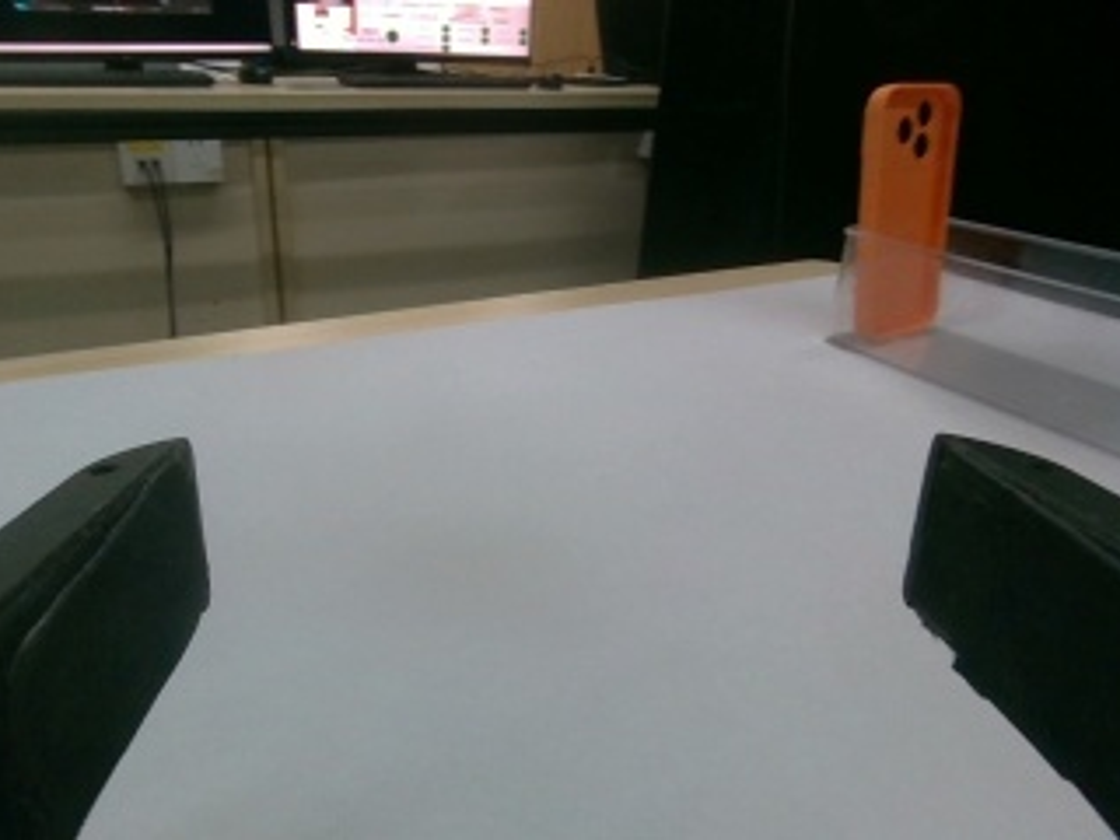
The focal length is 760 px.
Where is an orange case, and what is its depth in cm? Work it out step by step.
Location: (908, 141)
Opposite edges: (887, 336), (916, 86)
Size in pixels = √((916 − 887)² + (336 − 86)²) = 252 px
Real size ≈ 14.8 cm
Distance from the camera = focal length × real size / size in pixels = 760 × 14.8 / 252 = 44.6 cm
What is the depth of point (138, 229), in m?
1.345
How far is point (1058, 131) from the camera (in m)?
1.005
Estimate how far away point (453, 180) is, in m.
1.628
